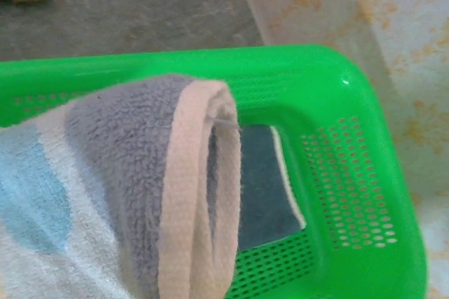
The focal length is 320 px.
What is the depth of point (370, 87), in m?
0.297
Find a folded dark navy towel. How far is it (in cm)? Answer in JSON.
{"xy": [264, 193], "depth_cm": 33.4}
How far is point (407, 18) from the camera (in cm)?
31.3
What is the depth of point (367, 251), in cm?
32.5
